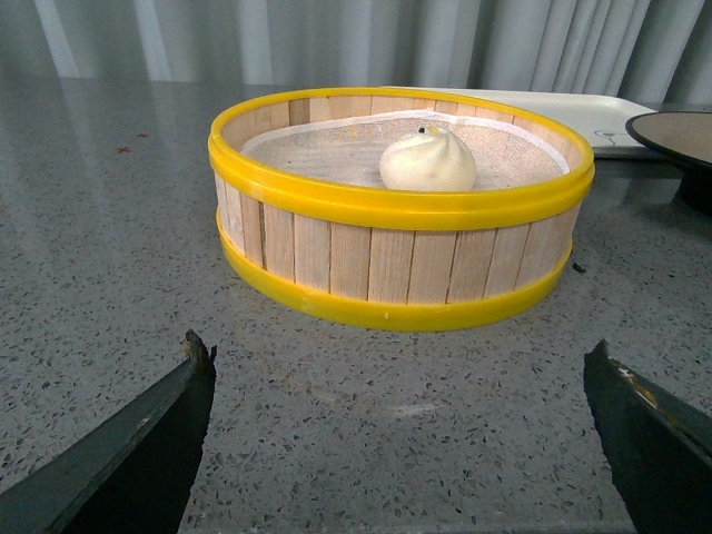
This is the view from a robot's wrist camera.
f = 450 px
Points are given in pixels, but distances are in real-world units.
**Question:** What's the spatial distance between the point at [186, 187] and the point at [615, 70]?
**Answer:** about 71.3 cm

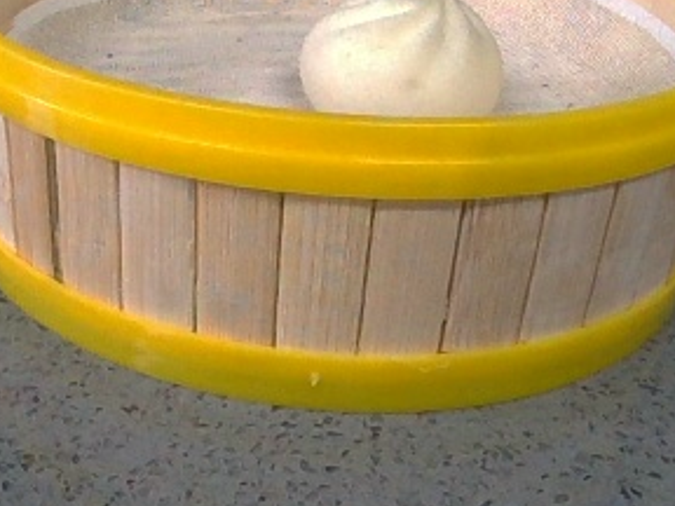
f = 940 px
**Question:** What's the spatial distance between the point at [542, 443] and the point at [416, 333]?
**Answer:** about 3.7 cm

